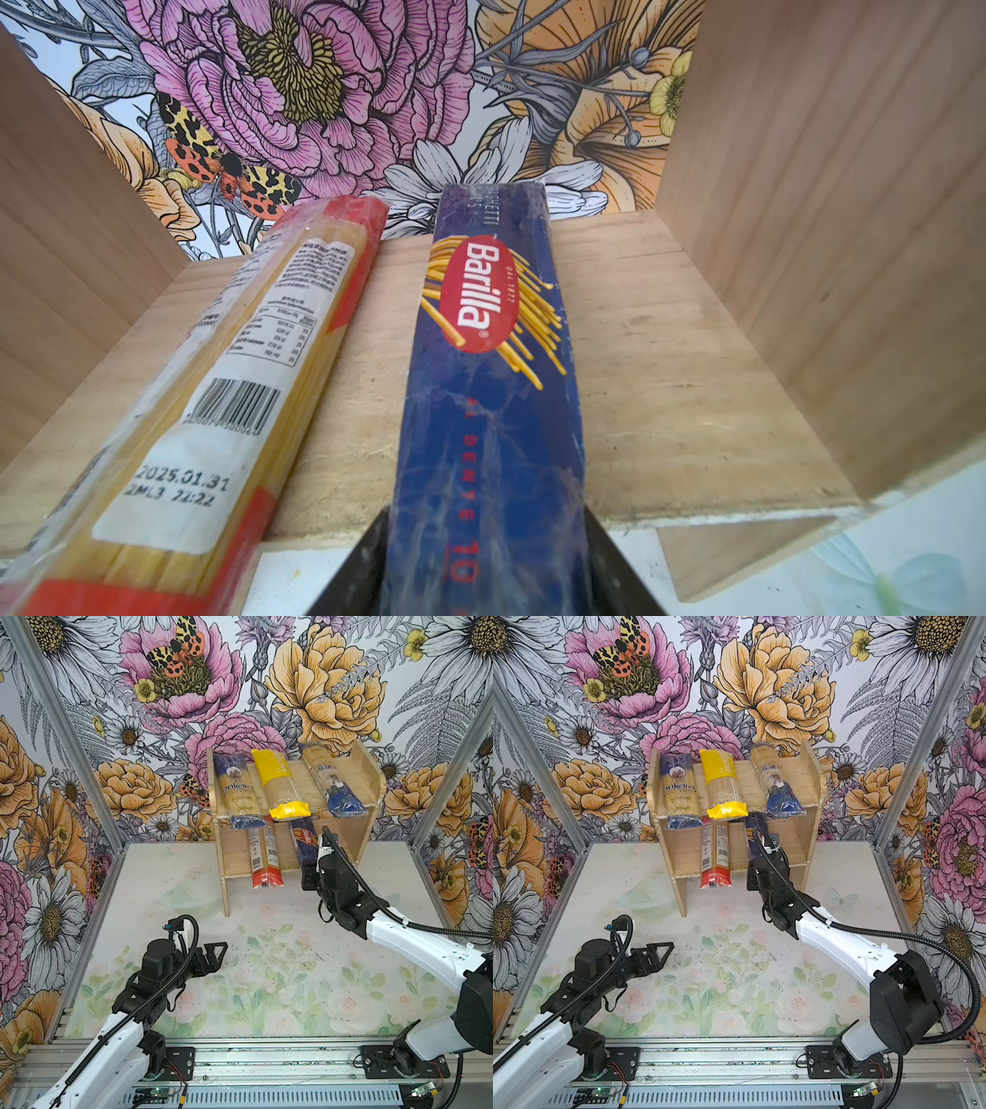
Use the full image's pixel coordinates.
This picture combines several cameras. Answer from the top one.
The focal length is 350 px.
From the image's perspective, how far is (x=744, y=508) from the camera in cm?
12.5

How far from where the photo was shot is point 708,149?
188mm

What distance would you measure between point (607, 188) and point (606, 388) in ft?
0.978

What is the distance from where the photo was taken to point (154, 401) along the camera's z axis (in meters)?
0.142

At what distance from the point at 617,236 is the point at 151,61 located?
0.482m

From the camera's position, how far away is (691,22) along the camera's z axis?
0.290 m

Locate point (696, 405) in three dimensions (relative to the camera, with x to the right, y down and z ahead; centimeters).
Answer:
(9.4, 3.3, 15.2)

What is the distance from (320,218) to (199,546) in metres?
0.187

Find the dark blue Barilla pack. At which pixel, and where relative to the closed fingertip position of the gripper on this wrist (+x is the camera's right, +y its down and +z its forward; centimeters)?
(491,329), offset (0.3, -4.9, 1.7)

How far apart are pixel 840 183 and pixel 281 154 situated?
1.564 ft

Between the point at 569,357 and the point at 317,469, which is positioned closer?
the point at 569,357

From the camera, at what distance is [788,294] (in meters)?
0.146

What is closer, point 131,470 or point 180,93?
point 131,470

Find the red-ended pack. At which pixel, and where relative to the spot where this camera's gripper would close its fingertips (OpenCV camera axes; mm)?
(255, 374), offset (-98, -31, 55)

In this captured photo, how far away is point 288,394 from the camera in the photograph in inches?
6.01

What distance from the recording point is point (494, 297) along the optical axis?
12.1 centimetres

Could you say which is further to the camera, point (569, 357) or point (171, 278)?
point (171, 278)

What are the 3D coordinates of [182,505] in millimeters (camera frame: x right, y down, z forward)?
(-101, 56, 115)

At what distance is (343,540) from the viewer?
0.441 feet
